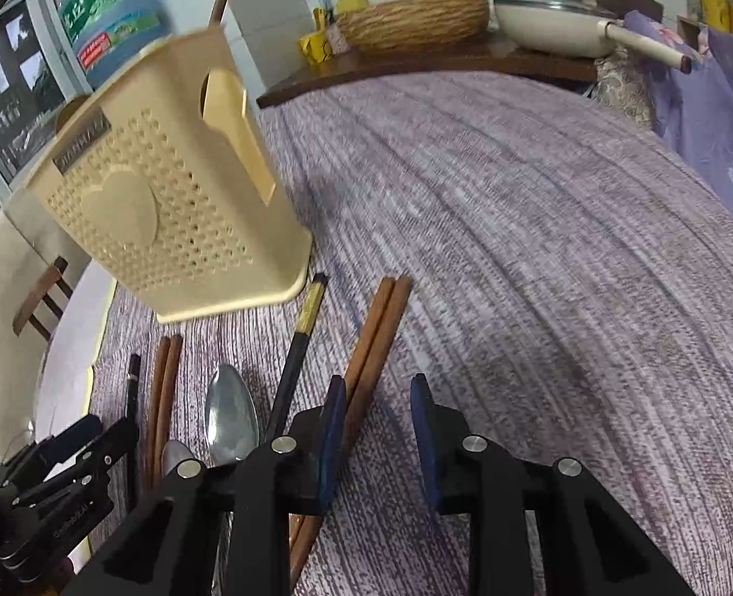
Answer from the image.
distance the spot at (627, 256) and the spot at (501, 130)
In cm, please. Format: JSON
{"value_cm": 17.3}

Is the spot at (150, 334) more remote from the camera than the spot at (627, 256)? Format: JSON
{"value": true}

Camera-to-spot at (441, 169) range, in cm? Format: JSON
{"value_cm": 22.8}

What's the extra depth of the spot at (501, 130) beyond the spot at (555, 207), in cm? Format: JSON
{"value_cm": 7.3}

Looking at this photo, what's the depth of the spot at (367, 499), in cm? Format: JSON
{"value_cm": 11.0}

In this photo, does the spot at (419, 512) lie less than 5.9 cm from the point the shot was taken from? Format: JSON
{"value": false}

